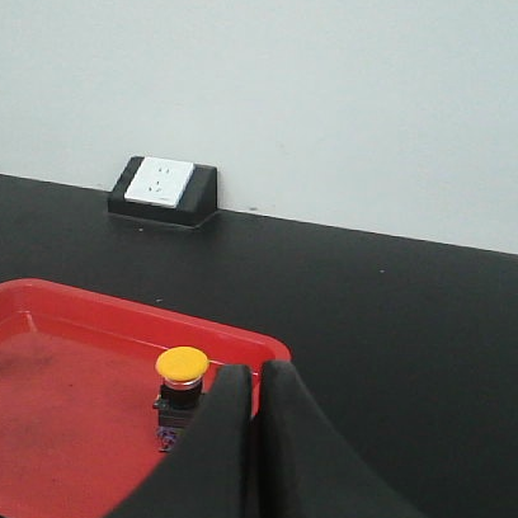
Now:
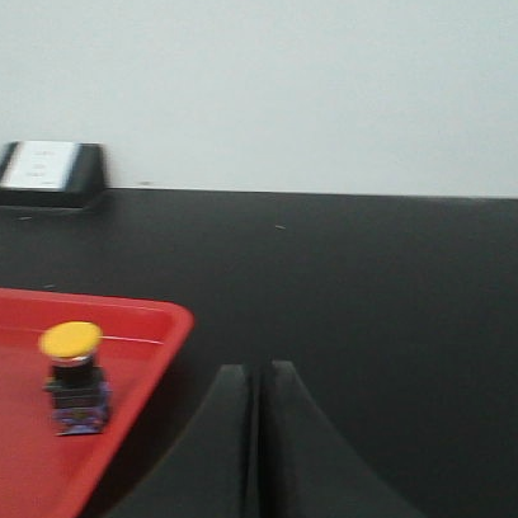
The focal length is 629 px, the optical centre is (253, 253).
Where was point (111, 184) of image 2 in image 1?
[222, 206]
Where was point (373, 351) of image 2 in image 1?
[467, 415]
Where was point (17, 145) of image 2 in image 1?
[137, 160]
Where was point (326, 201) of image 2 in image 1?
[430, 249]
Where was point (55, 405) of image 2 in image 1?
[159, 422]
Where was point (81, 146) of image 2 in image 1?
[196, 167]
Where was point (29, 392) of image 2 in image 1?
[135, 403]
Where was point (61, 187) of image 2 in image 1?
[176, 204]
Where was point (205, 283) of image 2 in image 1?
[302, 319]
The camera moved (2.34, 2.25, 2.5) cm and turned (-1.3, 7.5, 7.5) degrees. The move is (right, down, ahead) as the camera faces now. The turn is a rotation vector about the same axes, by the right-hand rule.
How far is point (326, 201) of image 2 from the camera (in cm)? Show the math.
Match in image 1: (430, 249)
Lens distortion: small
Without the rotation = (430, 249) rotated by (1.3, -7.5, -7.5) degrees = (341, 218)
Parallax in y = 218 - 201 = 17 px
Pixels from centre = 218 - 253 = -35 px
Depth = (focal length * move down - pixels from centre * move ahead) / parallax = (629 * 2.25 - (-35) * 2.5) / 17 = (1415.25 - (-87.5)) / 17 = 1502.75 / 17 = 88.4 cm
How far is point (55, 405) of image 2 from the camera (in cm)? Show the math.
Match in image 1: (159, 422)
Lens distortion: small
Without the rotation = (159, 422) rotated by (1.3, -7.5, -7.5) degrees = (96, 428)
Parallax in x = 96 - 55 = 41 px
Pixels from centre = 96 - 253 = -157 px
Depth = (focal length * move right - pixels from centre * move ahead) / parallax = (629 * 2.34 - (-157) * 2.5) / 41 = (1471.86 - (-392.5)) / 41 = 1864.36 / 41 = 45.5 cm
